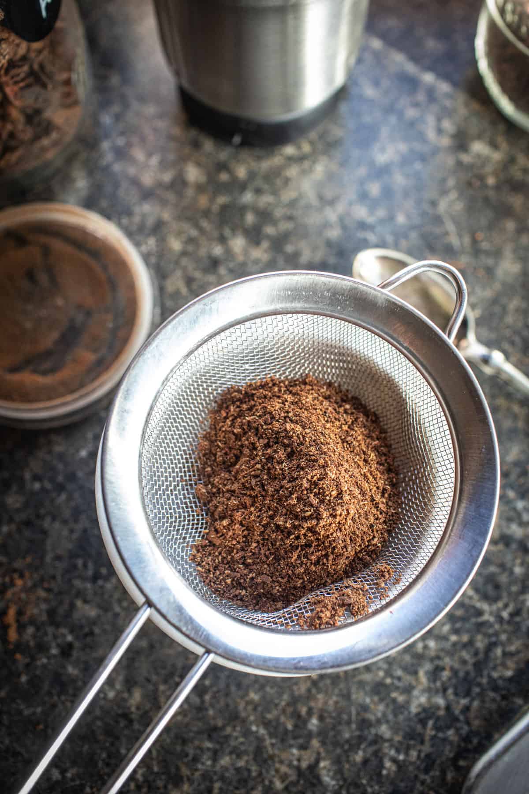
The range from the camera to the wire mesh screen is twenty-nine centimetres.
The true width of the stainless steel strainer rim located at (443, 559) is eleven centimetres.
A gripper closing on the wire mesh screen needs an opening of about ten centimetres.
